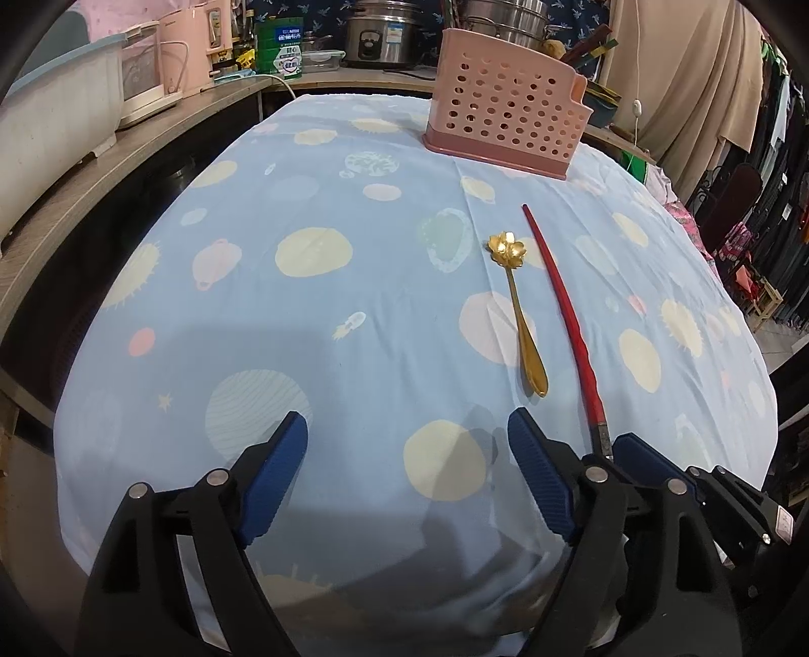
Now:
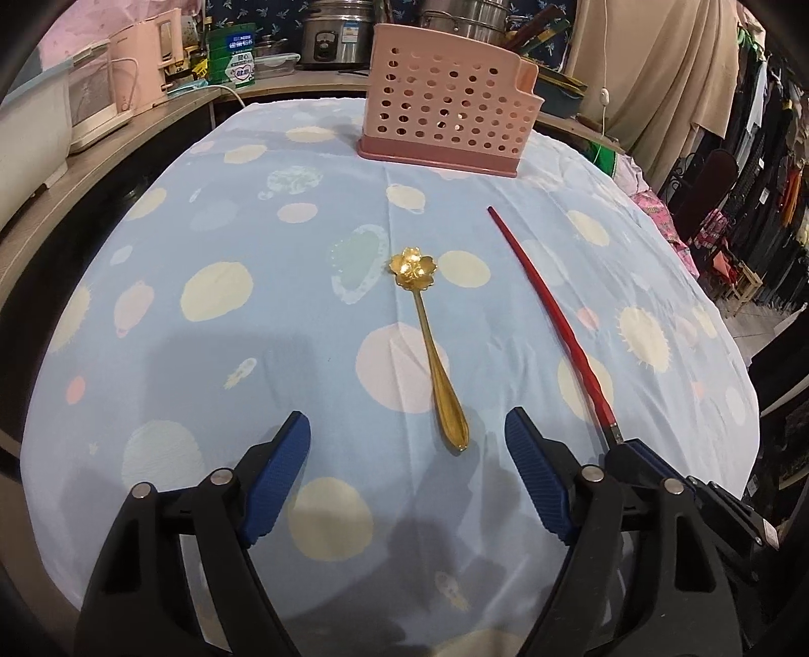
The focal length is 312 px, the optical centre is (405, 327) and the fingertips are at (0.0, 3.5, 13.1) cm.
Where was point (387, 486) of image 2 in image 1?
[496, 429]
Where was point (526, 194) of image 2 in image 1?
[577, 195]
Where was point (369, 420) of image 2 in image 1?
[476, 371]
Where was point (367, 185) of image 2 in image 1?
[441, 174]
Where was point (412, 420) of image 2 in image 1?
[513, 373]
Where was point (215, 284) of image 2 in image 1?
[311, 246]
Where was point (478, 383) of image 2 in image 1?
[558, 348]
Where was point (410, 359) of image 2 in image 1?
[505, 322]
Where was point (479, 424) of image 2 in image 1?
[562, 382]
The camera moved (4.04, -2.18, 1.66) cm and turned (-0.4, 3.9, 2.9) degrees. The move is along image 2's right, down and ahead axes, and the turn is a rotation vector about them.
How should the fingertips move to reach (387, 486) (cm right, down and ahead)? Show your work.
In image 1: (496, 429)
Lens distortion: too large to triangulate
Depth: about 11.3 cm
Right of the camera: about -0.7 cm
Down from the camera: about 6.4 cm
From the fingertips = (right, down, depth) - fingertips = (-0.7, 6.4, 11.3) - (0.0, 3.5, 13.1) = (-0.7, 2.9, -1.8) cm
Would the fingertips close on that exact spot? no
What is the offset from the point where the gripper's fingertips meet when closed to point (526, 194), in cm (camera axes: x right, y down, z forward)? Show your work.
In image 1: (577, 195)
Lens distortion: too large to triangulate
Depth: about 28.3 cm
Right of the camera: about 12.5 cm
Down from the camera: about -13.8 cm
From the fingertips = (right, down, depth) - fingertips = (12.5, -13.8, 28.3) - (0.0, 3.5, 13.1) = (12.5, -17.3, 15.2) cm
Would the fingertips close on that exact spot? no
